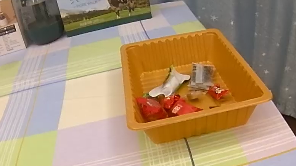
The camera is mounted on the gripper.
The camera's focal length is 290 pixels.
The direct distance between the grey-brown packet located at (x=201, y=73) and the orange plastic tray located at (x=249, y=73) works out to 4in.
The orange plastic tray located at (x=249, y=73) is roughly 9in across.
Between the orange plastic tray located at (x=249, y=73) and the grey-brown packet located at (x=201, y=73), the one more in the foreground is the orange plastic tray.
